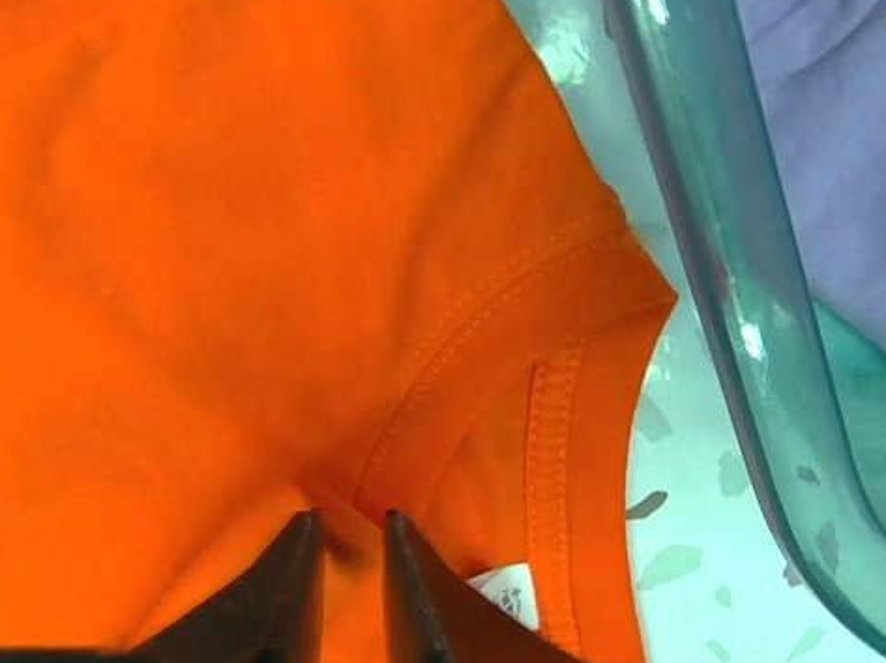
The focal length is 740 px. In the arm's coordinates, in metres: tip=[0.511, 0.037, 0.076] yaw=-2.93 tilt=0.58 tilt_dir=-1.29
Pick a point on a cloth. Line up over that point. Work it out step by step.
Cloth: pixel (841, 45)
Going straight down, the gripper lands at: (360, 444)
Offset right in the image: about 0.100 m
Offset up in the image: about 0.094 m
Image right, in the arm's axes = (cos(yaw), sin(yaw)) = (cos(-2.93), sin(-2.93)) = (-0.978, -0.210)
Image up, in the arm's axes = (-sin(yaw), cos(yaw)) = (0.210, -0.978)
Move = offset right * image right + offset up * image up = 0.100 * (-0.978, -0.210) + 0.094 * (0.210, -0.978) = (-0.078, -0.113) m
New position = tip + move = (0.511, 0.037) + (-0.078, -0.113) = (0.433, -0.076) m
Length of the move = sqrt((-0.078)^2 + (-0.113)^2) = 0.137 m
Lined up already (within 0.02 m)? 0.137 >= 0.02, so no
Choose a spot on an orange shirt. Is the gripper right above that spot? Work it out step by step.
Orange shirt: pixel (130, 270)
Going straight down, the gripper lands at: (360, 444)
Offset right in the image: about -0.059 m
Offset up in the image: about 0.046 m
Image right, in the arm's axes = (cos(yaw), sin(yaw)) = (cos(-2.93), sin(-2.93)) = (-0.978, -0.210)
Image up, in the arm's axes = (-sin(yaw), cos(yaw)) = (0.210, -0.978)
Move = offset right * image right + offset up * image up = -0.059 * (-0.978, -0.210) + 0.046 * (0.210, -0.978) = (0.067, -0.033) m
New position = tip + move = (0.511, 0.037) + (0.067, -0.033) = (0.578, 0.004) m
Length of the move = sqrt(0.067^2 + (-0.033)^2) = 0.075 m
Lined up (within 0.02 m)? 0.075 >= 0.02, so no
